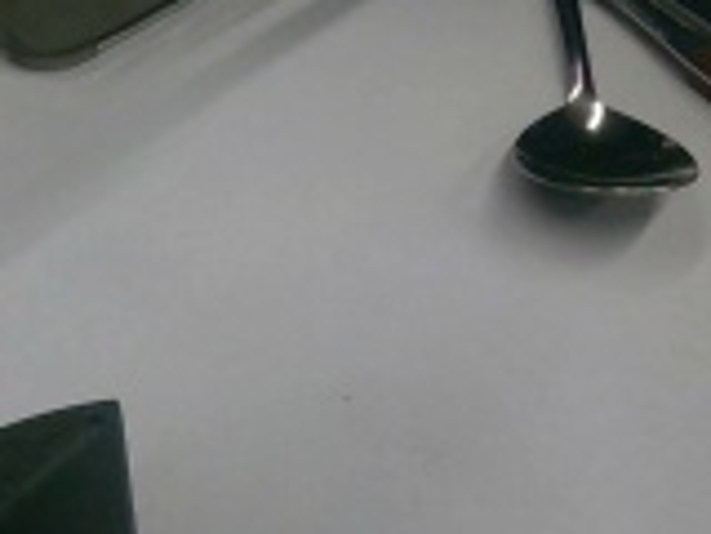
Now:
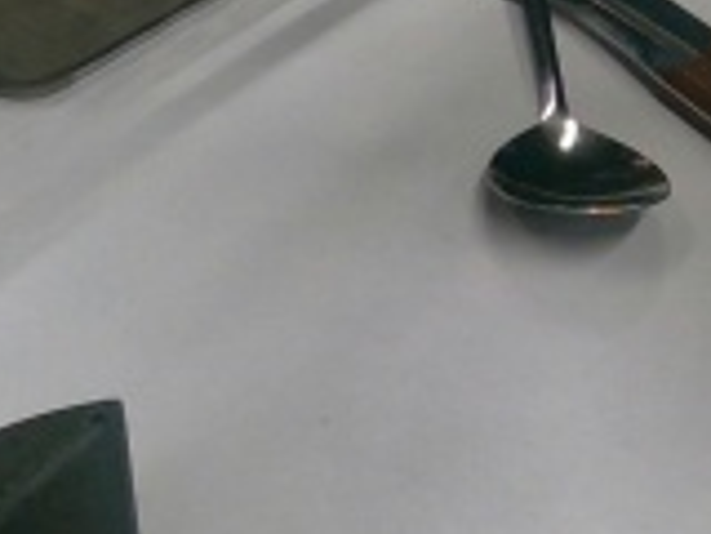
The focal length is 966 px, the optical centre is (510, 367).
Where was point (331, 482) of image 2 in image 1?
[351, 460]
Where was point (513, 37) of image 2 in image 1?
[540, 18]
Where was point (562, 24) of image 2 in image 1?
[590, 5]
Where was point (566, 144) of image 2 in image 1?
[592, 126]
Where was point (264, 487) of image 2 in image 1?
[284, 463]
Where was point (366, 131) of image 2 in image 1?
[391, 109]
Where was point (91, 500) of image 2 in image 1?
on the gripper
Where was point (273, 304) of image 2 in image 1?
[295, 280]
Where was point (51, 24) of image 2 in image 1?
out of view
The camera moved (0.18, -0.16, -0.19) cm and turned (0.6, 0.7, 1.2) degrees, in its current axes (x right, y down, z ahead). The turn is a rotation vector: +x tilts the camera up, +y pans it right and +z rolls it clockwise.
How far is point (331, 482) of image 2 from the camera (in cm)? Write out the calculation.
In image 1: (351, 460)
Lens distortion: small
With the camera's turn undone = (351, 460) rotated by (-0.6, -0.7, -1.2) degrees = (341, 474)
Shift in x = 341 - 331 = 10 px
Pixels from centre = 341 - 510 = -169 px
Depth = (focal length × move right - pixels from centre × move ahead) / shift = (966 × 0.18 - (-169) × (-0.19)) / 10 = (173.88 - 32.11) / 10 = 141.77 / 10 = 14.2 cm
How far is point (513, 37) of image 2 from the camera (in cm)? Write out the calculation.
In image 1: (540, 18)
Lens distortion: small
With the camera's turn undone = (540, 18) rotated by (-0.6, -0.7, -1.2) degrees = (521, 29)
Shift in x = 521 - 513 = 8 px, too small to triangulate
Depth by eye ≈ 24.1 cm
